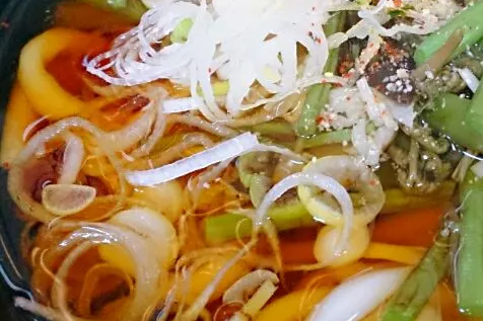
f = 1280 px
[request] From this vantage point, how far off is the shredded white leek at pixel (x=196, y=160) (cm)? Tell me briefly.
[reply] The camera is separated from the shredded white leek at pixel (x=196, y=160) by 31cm.
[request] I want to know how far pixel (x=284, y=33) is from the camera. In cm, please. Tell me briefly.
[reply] The depth of pixel (x=284, y=33) is 32cm.
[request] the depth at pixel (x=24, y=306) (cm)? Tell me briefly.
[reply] Pixel (x=24, y=306) is at a depth of 29cm.
